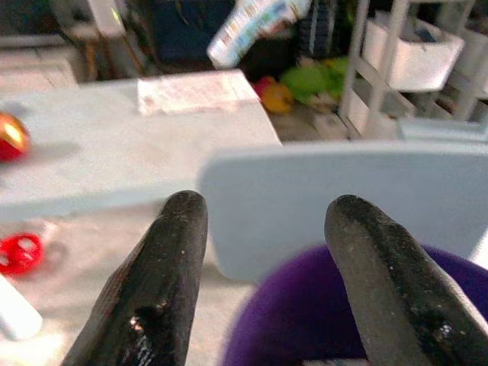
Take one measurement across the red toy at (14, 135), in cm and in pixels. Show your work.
Actual size ≈ 7.9 cm
Opposite edges: (14, 117), (14, 158)
Size in pixels = 158 − 117 = 41 px
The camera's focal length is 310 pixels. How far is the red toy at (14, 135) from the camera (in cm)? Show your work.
Depth = focal length × actual size ÷ size in pixels = 310 × 7.9 ÷ 41 = 59.7 cm
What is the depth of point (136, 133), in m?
0.700
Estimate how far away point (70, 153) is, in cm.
64.4
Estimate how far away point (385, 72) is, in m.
1.103
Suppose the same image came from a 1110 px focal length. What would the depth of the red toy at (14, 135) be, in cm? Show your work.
Depth = focal length × actual size ÷ size in pixels = 1110 × 7.9 ÷ 41 = 213.9 cm
